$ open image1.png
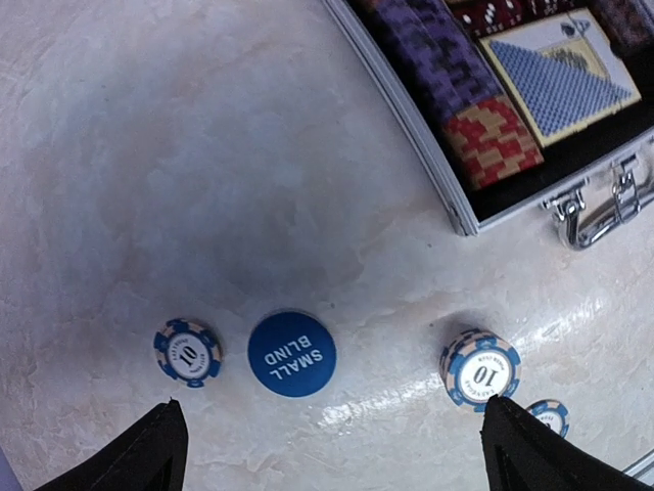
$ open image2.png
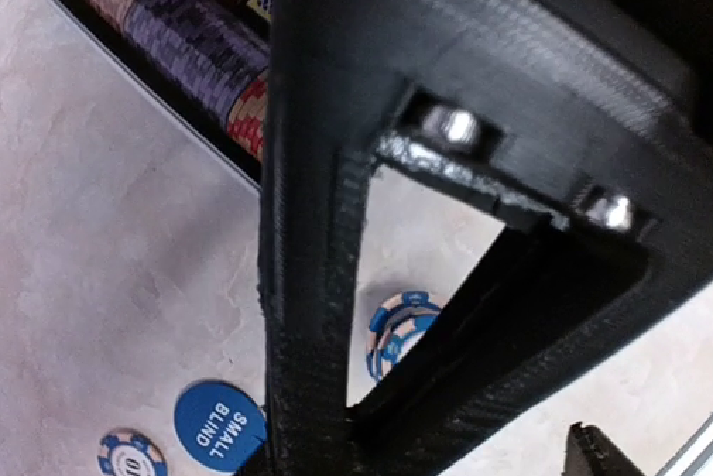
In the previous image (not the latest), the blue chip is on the left.
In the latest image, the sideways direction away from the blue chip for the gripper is right.
